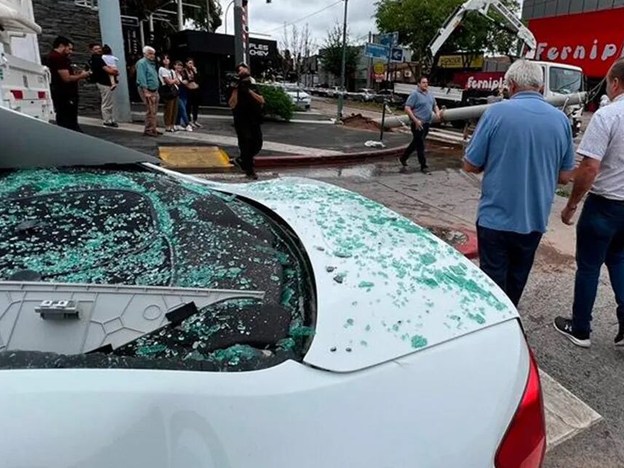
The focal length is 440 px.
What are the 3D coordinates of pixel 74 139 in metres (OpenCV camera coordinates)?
(-1.05, -0.42, 1.91)

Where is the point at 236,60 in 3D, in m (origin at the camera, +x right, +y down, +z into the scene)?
(-2.01, -4.61, 11.63)

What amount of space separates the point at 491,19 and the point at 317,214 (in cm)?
1862

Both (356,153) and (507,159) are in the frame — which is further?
(356,153)

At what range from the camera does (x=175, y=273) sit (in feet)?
4.60

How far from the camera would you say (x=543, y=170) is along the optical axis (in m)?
2.65

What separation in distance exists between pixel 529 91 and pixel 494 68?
3455 centimetres

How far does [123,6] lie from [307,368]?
83.7 feet

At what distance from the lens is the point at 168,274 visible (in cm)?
139

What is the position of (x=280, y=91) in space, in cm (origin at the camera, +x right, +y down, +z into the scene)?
(-101, -452, 1398)

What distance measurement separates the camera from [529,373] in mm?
1277

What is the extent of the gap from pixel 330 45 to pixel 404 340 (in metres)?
52.0

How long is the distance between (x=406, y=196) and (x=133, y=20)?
17712 millimetres

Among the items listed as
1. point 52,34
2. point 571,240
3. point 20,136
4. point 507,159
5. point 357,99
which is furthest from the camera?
point 357,99

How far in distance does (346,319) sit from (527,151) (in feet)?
6.41

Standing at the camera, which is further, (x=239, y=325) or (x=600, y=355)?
(x=600, y=355)

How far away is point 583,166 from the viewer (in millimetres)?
2786

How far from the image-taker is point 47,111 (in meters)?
6.15

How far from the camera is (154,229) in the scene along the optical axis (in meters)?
1.61

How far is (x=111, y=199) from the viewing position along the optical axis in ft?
5.73

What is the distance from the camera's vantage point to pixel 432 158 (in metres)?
11.1

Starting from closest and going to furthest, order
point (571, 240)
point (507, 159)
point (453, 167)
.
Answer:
point (507, 159)
point (571, 240)
point (453, 167)

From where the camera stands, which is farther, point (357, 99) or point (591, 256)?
point (357, 99)
